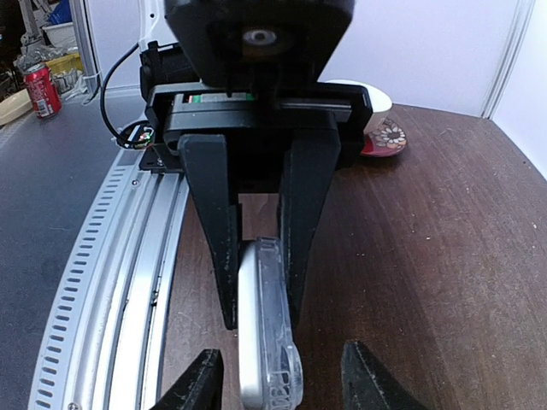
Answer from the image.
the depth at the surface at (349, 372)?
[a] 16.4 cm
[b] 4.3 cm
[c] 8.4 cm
[c] 8.4 cm

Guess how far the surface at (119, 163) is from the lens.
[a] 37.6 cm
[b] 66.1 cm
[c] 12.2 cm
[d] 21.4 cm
[a] 37.6 cm

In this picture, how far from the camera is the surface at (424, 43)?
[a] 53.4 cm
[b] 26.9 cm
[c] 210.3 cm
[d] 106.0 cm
[a] 53.4 cm

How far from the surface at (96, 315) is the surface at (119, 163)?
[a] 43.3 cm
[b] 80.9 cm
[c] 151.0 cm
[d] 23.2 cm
[d] 23.2 cm

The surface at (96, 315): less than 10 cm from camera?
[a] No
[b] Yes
[a] No

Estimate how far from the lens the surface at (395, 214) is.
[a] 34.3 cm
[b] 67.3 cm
[a] 34.3 cm

